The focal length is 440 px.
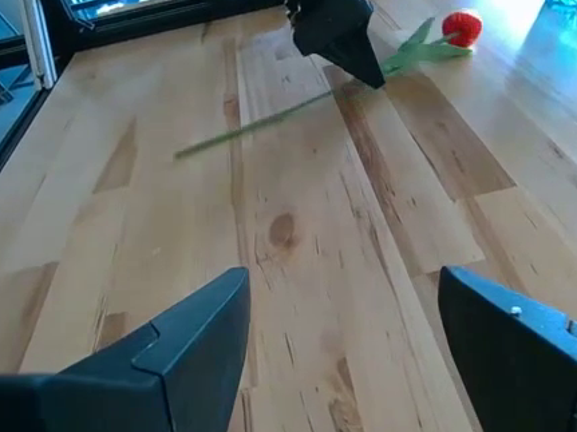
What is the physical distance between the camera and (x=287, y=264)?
0.262 m

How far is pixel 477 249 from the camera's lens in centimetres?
24.1

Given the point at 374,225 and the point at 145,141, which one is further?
the point at 145,141

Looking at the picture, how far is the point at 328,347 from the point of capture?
21.7 centimetres

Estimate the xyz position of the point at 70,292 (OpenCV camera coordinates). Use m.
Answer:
(-0.137, 0.048, 0.281)

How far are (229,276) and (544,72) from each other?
0.374 meters

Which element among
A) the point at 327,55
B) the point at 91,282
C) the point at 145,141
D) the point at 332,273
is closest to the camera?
the point at 332,273

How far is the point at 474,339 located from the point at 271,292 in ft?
0.561

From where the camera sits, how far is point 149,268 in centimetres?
28.3

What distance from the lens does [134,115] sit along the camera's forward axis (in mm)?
443

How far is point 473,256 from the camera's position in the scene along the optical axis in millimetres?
238

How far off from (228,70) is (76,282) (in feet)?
0.950

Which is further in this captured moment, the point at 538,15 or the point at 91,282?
the point at 538,15

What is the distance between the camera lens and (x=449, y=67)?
15.54 inches

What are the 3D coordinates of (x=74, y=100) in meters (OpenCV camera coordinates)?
(-0.241, -0.130, 0.499)

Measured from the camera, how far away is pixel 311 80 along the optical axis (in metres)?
0.426

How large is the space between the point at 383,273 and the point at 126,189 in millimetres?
218

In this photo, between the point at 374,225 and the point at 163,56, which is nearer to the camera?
the point at 374,225

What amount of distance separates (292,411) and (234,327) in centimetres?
12.7

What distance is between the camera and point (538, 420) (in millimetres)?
66

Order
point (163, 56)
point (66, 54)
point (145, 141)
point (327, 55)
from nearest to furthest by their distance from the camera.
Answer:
1. point (327, 55)
2. point (145, 141)
3. point (163, 56)
4. point (66, 54)

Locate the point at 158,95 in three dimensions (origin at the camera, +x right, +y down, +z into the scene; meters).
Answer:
(-0.137, -0.128, 0.467)

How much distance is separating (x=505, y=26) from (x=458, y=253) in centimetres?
32.1
